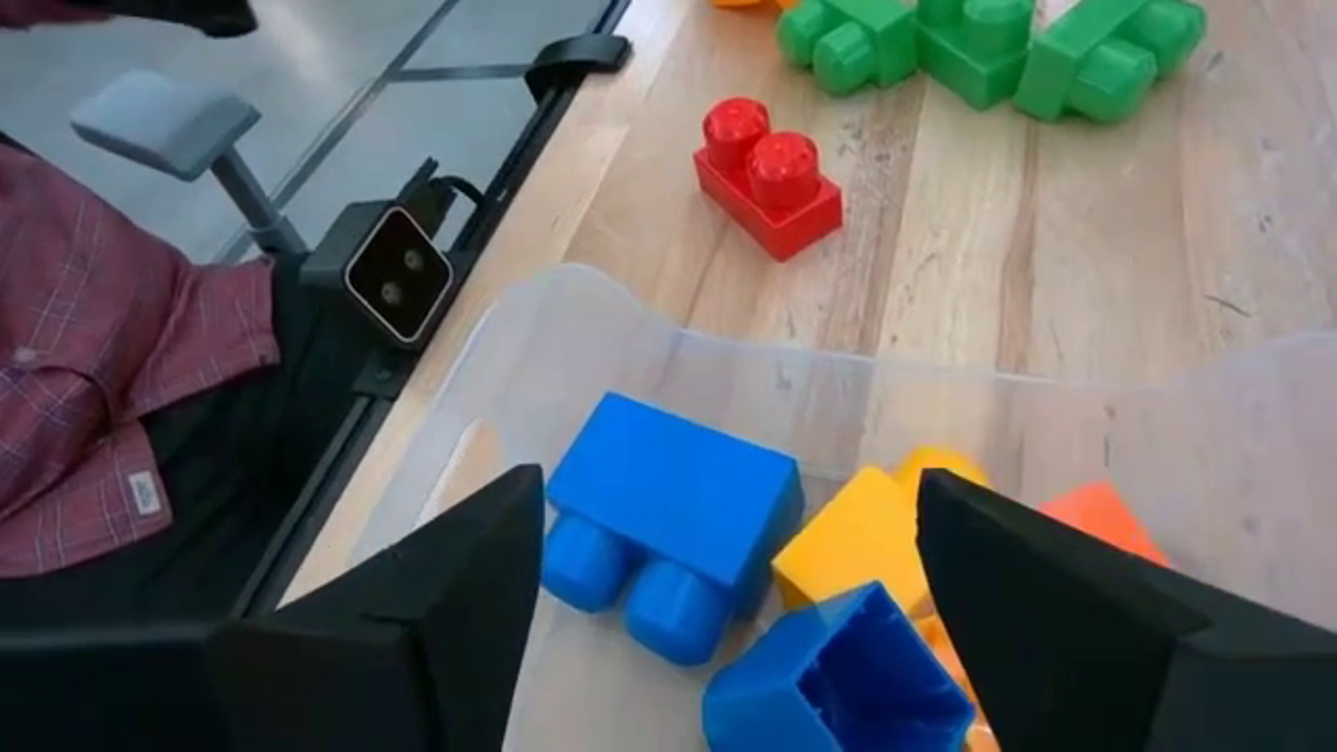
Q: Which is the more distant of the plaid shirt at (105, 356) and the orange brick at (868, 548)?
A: the plaid shirt
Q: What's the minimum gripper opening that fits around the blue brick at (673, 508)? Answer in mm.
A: approximately 66 mm
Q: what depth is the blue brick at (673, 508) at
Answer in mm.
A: approximately 179 mm
